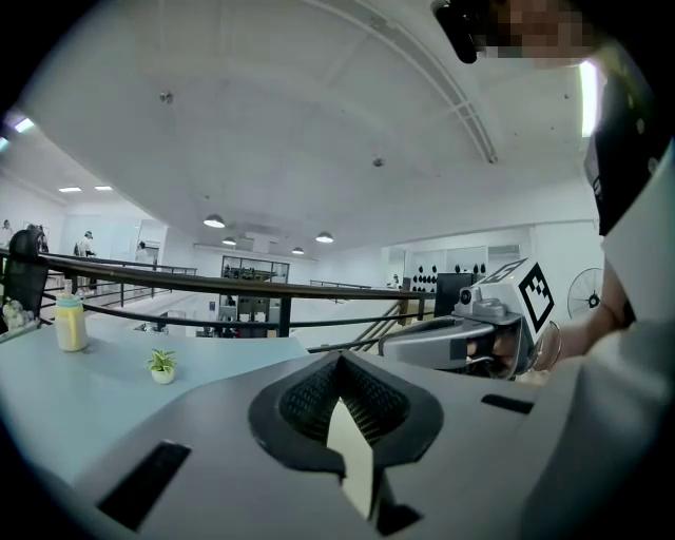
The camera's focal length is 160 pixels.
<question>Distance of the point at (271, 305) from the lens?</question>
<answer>About 743.1 cm from the camera.</answer>
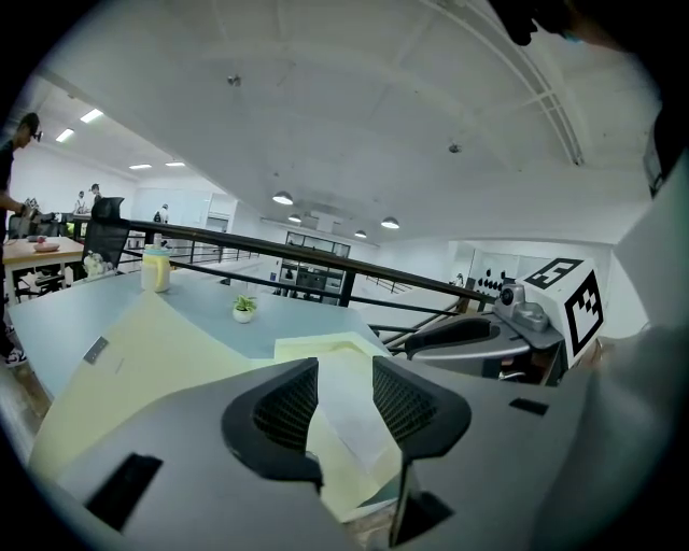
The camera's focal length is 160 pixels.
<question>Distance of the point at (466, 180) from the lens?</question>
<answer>About 276.7 cm from the camera.</answer>
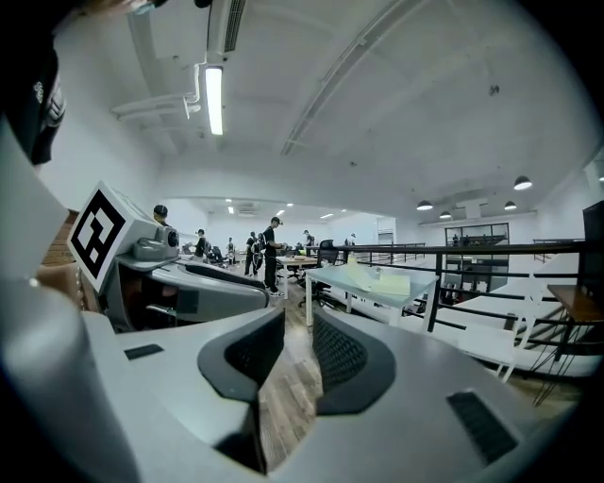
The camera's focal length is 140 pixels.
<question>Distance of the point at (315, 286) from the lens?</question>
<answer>About 234.6 cm from the camera.</answer>
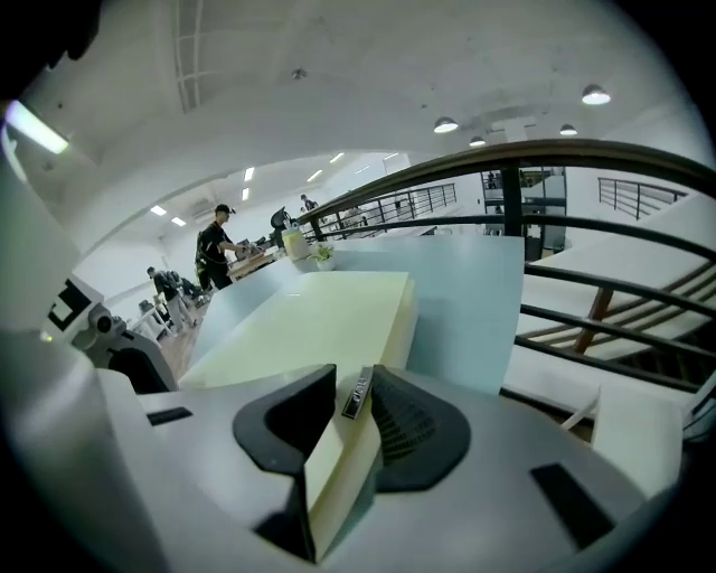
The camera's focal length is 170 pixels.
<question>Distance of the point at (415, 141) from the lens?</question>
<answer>About 388.1 cm from the camera.</answer>
